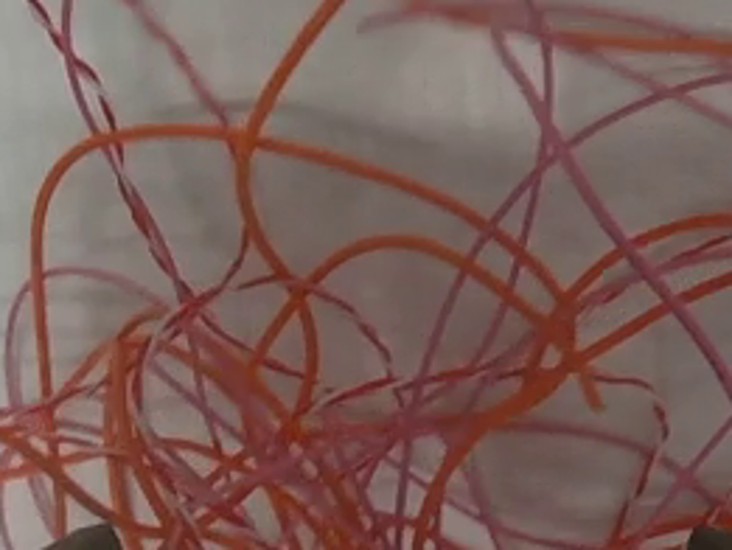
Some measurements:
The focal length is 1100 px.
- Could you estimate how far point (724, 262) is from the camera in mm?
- 178 mm
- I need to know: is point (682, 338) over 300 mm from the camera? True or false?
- false
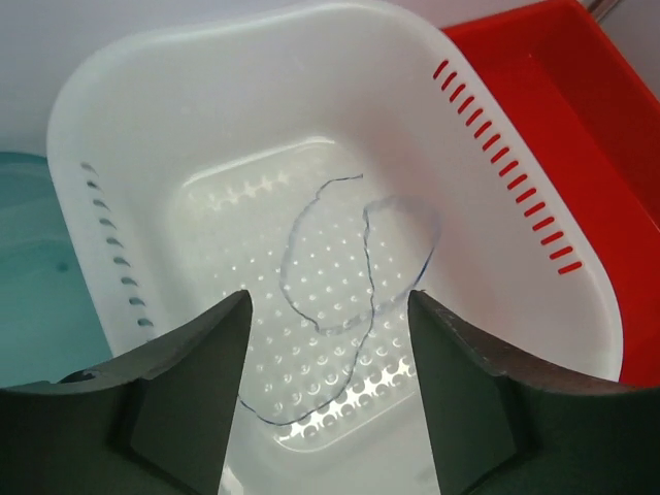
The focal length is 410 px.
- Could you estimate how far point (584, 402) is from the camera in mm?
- 46 mm
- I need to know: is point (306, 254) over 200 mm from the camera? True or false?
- true
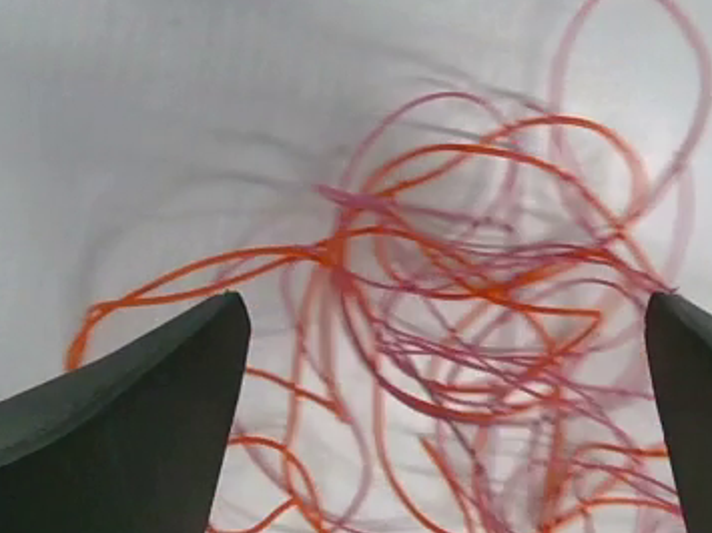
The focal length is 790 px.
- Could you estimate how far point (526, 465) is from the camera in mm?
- 245 mm
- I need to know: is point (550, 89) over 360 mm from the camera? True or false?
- false
